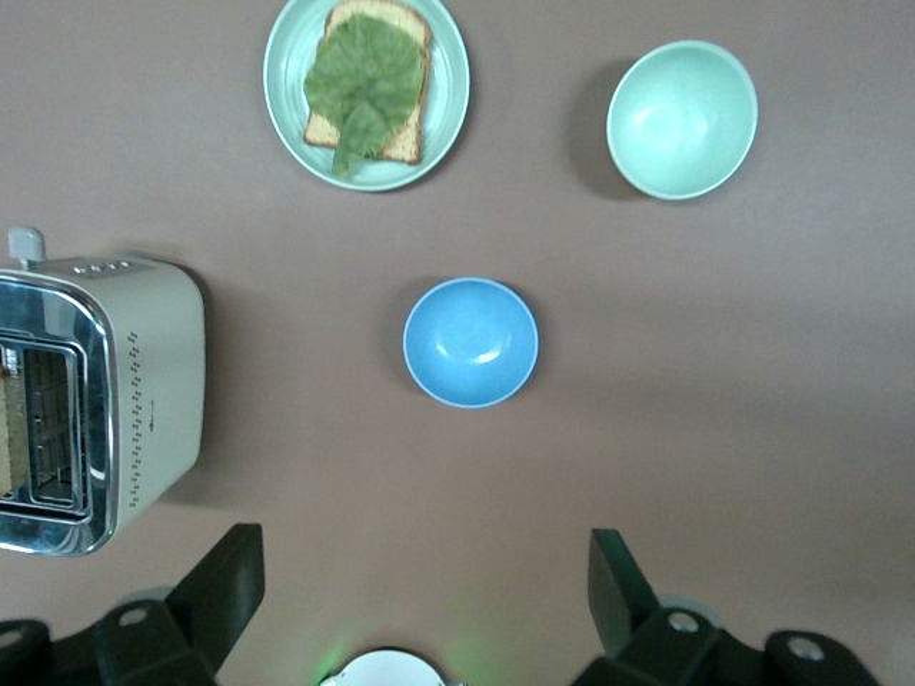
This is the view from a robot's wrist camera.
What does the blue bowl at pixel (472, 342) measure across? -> 13.8 cm
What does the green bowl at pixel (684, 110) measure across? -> 13.5 cm
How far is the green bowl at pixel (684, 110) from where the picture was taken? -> 54.0 cm
